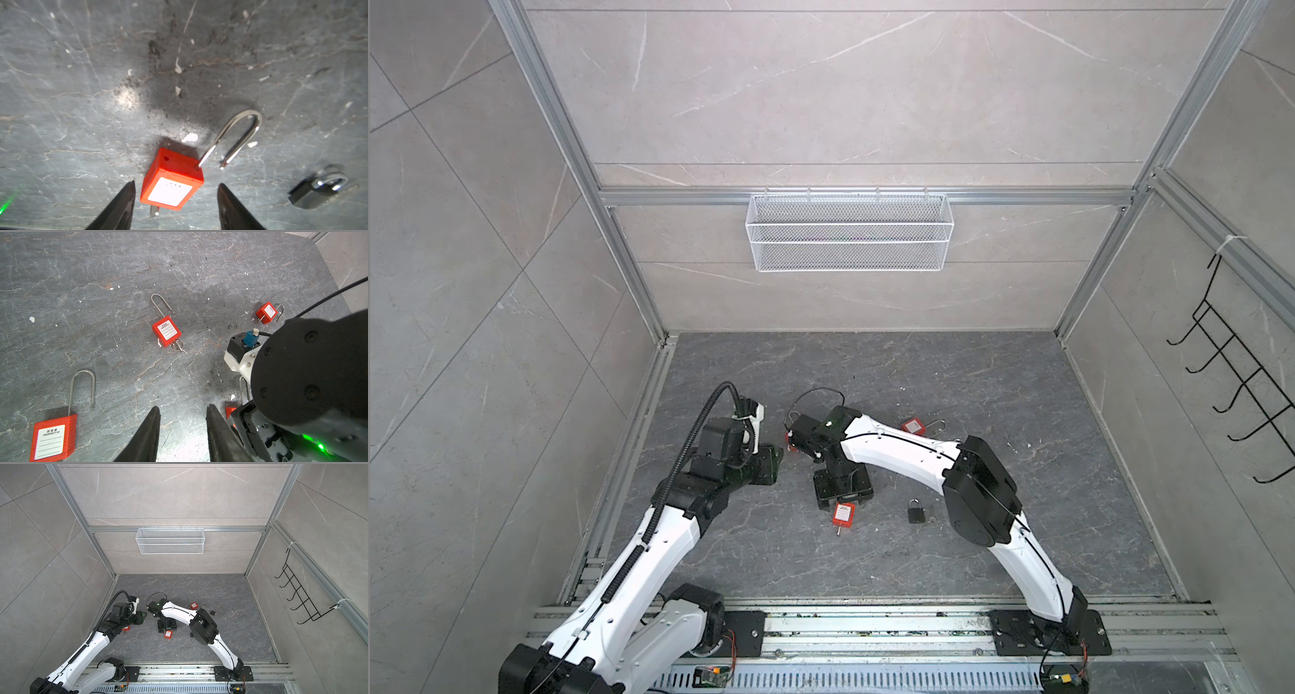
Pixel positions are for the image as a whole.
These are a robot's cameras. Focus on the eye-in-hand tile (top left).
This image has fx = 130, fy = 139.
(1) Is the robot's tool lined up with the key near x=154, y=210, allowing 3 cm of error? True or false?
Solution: false
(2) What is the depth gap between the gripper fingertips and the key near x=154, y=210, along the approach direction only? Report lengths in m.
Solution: 0.020
